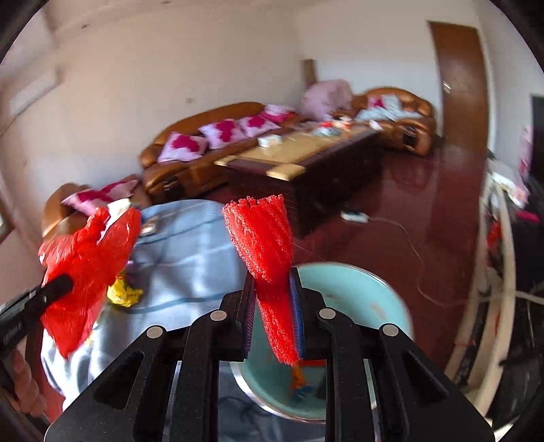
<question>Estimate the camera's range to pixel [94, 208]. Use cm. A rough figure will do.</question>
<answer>roughly 123 centimetres</answer>
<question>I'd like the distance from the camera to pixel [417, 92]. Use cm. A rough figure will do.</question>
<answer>roughly 214 centimetres</answer>
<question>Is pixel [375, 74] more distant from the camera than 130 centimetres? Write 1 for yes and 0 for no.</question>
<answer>1</answer>
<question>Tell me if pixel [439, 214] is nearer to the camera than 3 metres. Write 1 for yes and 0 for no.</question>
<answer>1</answer>
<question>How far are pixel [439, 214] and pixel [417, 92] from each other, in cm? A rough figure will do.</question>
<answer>roughly 243 centimetres</answer>
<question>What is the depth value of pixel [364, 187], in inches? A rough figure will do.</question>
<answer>roughly 63 inches</answer>
